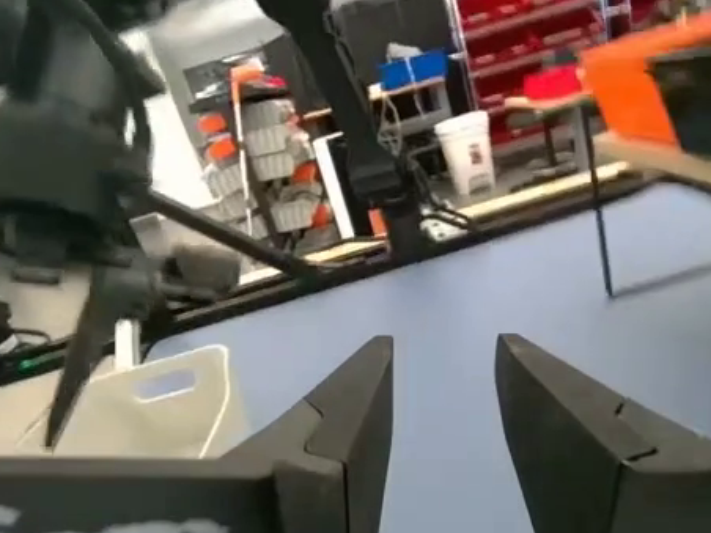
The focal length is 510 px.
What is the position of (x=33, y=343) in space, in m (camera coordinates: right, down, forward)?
(-0.430, 0.104, 0.712)

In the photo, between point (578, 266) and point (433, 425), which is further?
point (578, 266)

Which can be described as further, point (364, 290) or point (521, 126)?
point (521, 126)

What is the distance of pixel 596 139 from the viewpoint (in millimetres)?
379

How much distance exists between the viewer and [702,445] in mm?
57

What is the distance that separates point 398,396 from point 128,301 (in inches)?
8.80

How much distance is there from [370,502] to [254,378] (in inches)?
17.68

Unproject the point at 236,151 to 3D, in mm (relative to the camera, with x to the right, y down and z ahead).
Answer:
(-560, -548, 2474)

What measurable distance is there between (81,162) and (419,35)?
149.98 inches

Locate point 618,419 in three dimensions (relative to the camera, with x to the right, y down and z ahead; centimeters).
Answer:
(3.5, 2.0, 6.5)

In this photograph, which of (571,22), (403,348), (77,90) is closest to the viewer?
(77,90)

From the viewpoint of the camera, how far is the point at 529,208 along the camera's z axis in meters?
0.674

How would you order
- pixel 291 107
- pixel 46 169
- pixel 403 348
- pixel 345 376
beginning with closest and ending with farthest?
pixel 345 376, pixel 46 169, pixel 403 348, pixel 291 107

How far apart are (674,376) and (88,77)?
1.283 feet

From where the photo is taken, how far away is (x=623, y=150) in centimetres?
34.4

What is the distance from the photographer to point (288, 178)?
2.786 m

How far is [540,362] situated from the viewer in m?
0.086

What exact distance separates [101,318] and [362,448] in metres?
0.221

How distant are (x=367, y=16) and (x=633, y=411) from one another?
403.2 cm

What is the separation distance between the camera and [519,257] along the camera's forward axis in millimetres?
579

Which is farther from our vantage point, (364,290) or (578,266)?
(364,290)

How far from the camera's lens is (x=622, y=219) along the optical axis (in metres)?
0.587

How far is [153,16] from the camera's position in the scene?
309 millimetres
